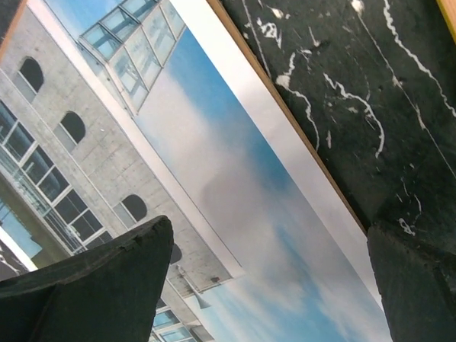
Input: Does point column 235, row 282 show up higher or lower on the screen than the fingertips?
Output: lower
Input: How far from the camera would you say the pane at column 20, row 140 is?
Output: 22.6 cm
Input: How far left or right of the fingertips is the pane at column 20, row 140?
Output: left 17.4 cm
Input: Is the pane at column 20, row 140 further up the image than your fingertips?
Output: yes
